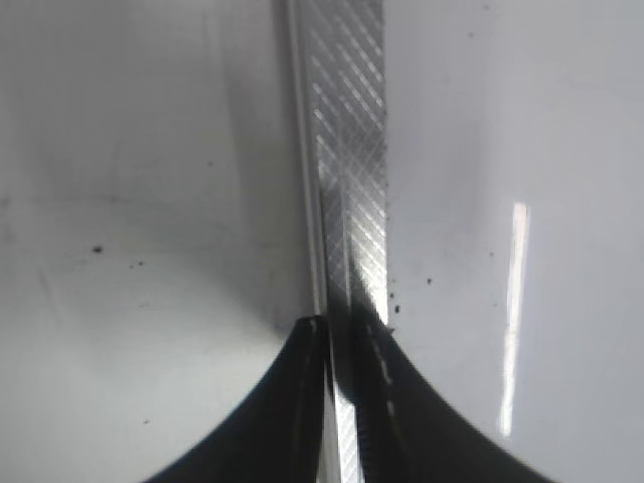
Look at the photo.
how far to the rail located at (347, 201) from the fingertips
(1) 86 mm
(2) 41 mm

2

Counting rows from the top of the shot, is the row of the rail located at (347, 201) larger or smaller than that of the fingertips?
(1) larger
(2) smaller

2

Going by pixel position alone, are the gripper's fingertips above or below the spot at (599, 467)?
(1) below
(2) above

2

